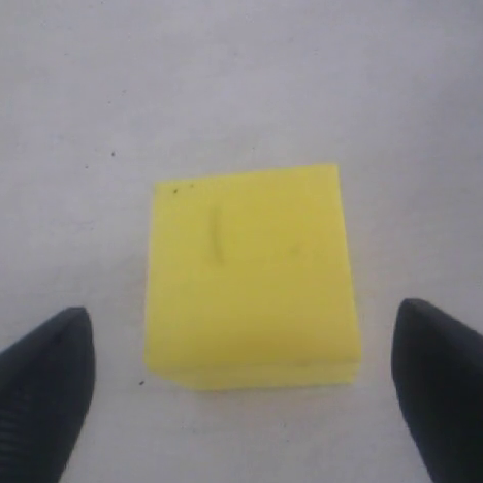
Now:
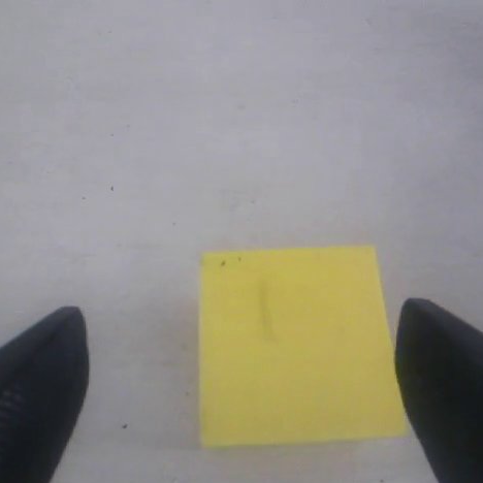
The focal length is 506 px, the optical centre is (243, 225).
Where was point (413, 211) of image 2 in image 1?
[428, 129]
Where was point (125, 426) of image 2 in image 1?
[141, 382]
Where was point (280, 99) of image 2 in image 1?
[274, 38]
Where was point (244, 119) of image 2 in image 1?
[238, 64]
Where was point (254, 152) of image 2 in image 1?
[251, 95]
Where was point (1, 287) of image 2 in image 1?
[12, 261]
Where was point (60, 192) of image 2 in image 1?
[61, 164]
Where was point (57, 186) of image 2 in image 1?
[58, 159]
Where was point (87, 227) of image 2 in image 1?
[89, 194]
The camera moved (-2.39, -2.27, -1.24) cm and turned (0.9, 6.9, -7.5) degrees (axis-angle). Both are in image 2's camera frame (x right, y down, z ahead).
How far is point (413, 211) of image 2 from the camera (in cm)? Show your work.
Match in image 1: (428, 129)
Lens distortion: small
With the camera's turn undone = (428, 129) rotated by (-0.9, -6.9, 7.5) degrees = (371, 161)
Parallax in y = 161 - 211 = -50 px
Pixels from centre = 161 - 225 = -64 px
Depth = (focal length · move down - pixels from centre · move ahead) / parallax = (506 · (-2.27) - (-64) · (-1.24)) / (-50) = (-1148.62 - 79.36) / (-50) = -1227.98 / (-50) = 24.6 cm
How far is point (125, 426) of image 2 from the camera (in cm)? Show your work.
Match in image 1: (141, 382)
Lens distortion: small
With the camera's turn undone = (141, 382) rotated by (-0.9, -6.9, 7.5) degrees = (54, 377)
Parallax in x = 54 - 125 = -71 px
Pixels from centre = 54 - 243 = -189 px
Depth = (focal length · move right - pixels from centre · move ahead) / parallax = (506 · (-2.39) - (-189) · (-1.24)) / (-71) = (-1209.34 - 234.36) / (-71) = -1443.7 / (-71) = 20.3 cm
